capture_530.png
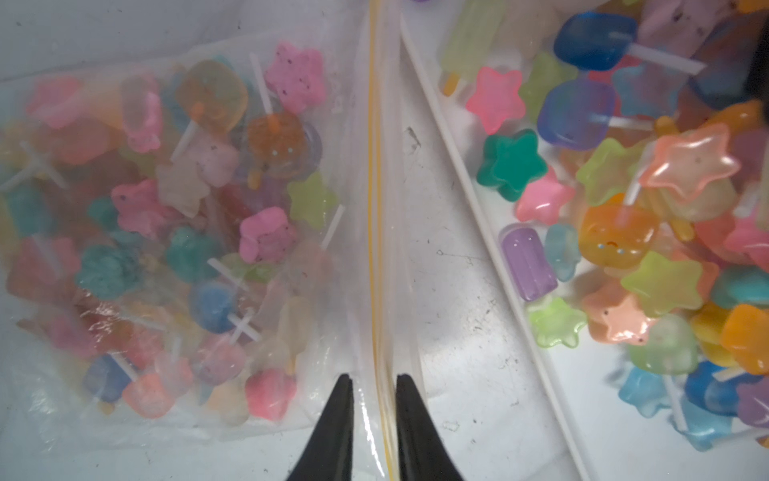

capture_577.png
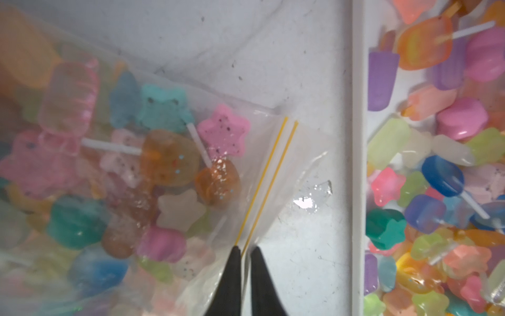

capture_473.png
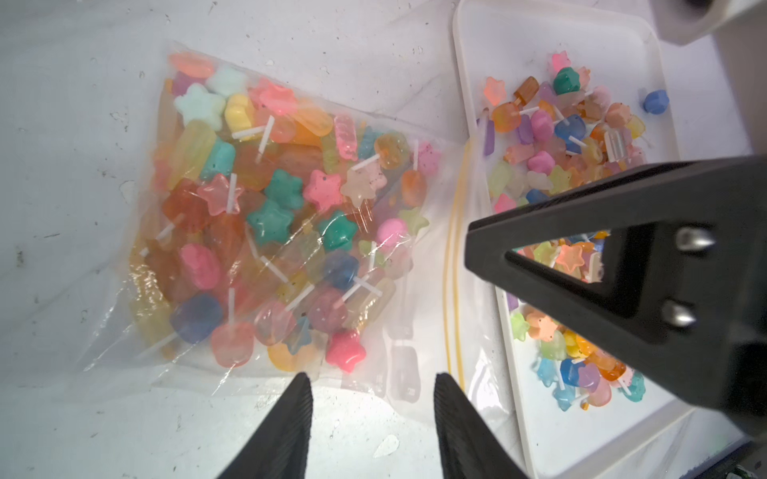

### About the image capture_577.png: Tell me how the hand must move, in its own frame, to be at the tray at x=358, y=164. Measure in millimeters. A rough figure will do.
61 millimeters right, then 39 millimeters up, then 24 millimeters forward

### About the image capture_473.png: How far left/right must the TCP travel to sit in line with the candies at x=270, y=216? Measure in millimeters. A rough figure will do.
59 millimeters left

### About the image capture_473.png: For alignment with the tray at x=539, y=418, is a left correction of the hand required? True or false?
false

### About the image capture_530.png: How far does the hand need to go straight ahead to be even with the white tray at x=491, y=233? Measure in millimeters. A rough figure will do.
roughly 37 millimeters

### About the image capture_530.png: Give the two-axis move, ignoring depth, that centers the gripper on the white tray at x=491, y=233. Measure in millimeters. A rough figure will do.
46 millimeters right, then 39 millimeters up

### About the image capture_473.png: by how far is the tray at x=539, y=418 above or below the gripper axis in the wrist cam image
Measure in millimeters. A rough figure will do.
133 millimeters down

